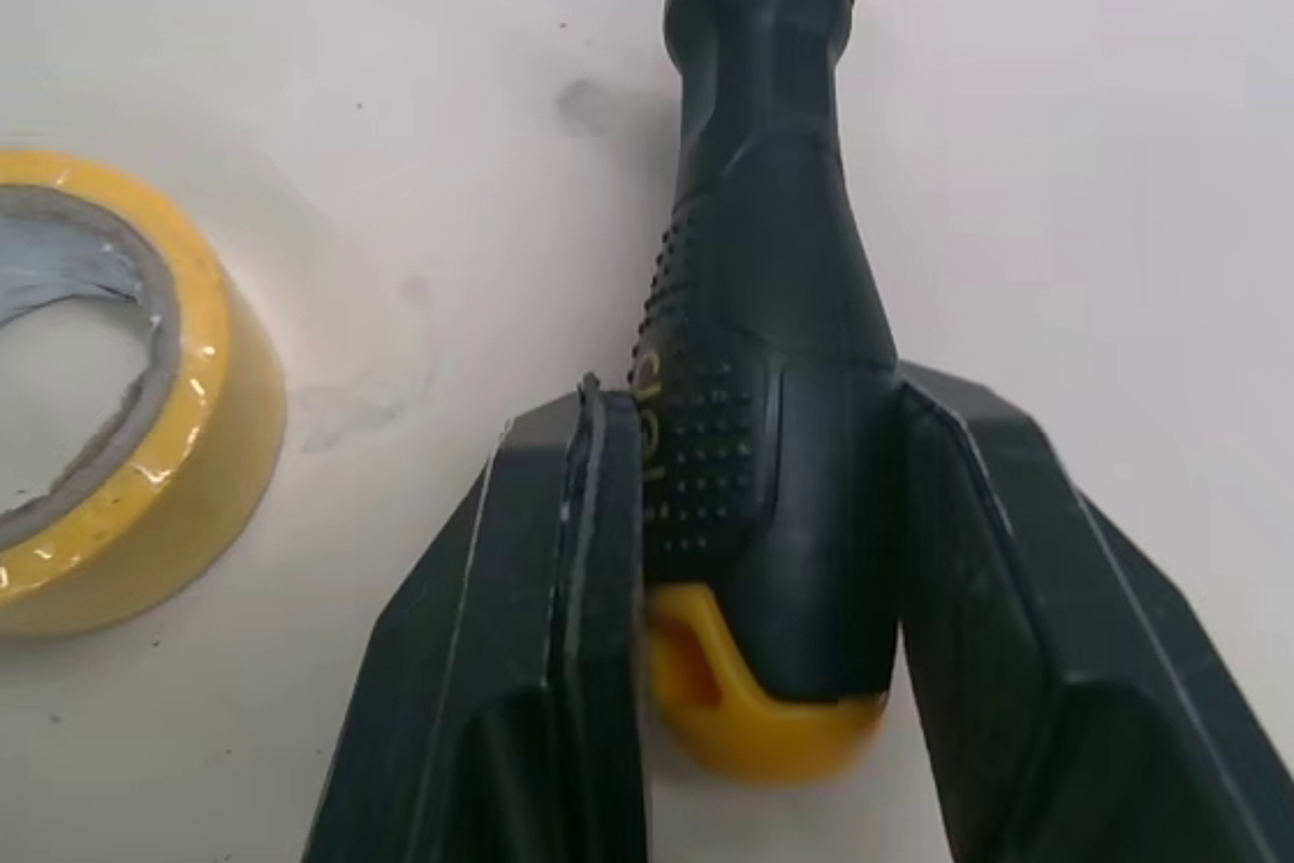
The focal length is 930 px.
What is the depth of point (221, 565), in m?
0.110
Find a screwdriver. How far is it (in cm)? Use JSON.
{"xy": [762, 359], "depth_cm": 8.4}
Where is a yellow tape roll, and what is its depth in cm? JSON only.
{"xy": [160, 489], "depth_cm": 9.3}
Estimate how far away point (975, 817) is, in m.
0.066
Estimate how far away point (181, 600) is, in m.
0.108
